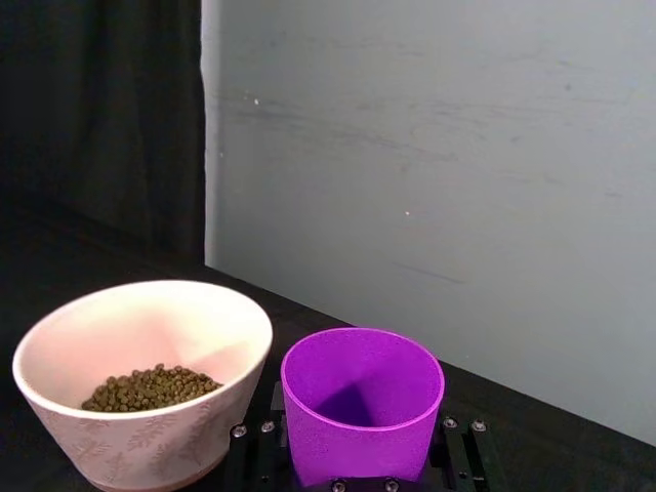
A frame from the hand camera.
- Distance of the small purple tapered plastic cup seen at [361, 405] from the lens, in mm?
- Approximately 161 mm.
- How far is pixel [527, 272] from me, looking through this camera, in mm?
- Approximately 598 mm.
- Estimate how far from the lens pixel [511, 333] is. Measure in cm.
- 63.7 cm.
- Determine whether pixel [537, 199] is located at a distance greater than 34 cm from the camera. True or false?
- true
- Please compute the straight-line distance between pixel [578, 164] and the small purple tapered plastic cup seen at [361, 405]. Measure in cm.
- The distance is about 51.4 cm.
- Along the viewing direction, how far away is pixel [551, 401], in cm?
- Roughly 63.9 cm.
